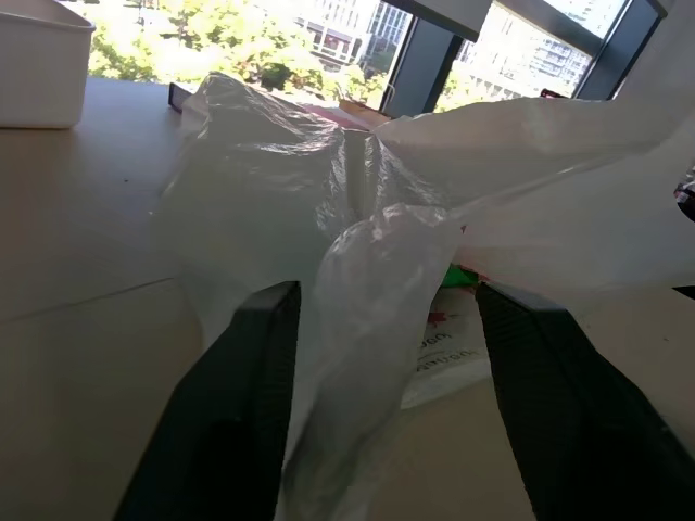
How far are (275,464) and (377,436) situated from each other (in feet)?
0.074

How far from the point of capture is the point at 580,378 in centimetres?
6.4

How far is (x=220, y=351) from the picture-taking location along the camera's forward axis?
0.069m

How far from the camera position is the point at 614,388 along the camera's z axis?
0.063 meters

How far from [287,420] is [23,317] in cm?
15.1

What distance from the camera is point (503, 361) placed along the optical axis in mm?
85

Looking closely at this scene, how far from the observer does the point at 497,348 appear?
8.8cm

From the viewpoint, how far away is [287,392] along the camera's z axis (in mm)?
77

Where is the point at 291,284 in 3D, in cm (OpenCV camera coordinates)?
(-1.1, 0.4, 8.6)

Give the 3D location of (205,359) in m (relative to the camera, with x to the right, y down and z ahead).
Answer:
(-0.022, 0.015, 0.068)

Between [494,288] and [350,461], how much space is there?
0.154 feet

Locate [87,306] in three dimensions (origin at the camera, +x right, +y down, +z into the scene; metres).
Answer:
(-0.112, 0.019, 0.184)

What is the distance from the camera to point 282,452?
2.91 inches

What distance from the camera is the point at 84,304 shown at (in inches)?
7.26

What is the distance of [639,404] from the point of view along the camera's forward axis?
62 millimetres
